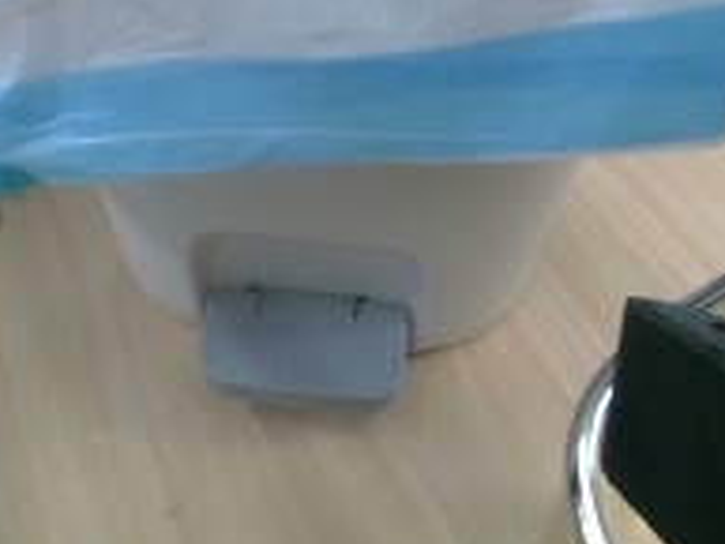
Prompt: Checking: how far is the point at x=223, y=268 from my camera right now?
Response: about 271mm

Prompt: how far is the point at x=279, y=200 from the point at x=550, y=287 in real life
Response: about 139mm

Prompt: Along the viewing direction, how far away is the point at x=452, y=418?
Response: about 292mm

Prompt: For this image, determine the depth of the point at x=550, y=287.
Response: about 328mm

Prompt: is the camera less than 200mm away from the point at x=700, y=170
Reply YES or NO.
Response: NO

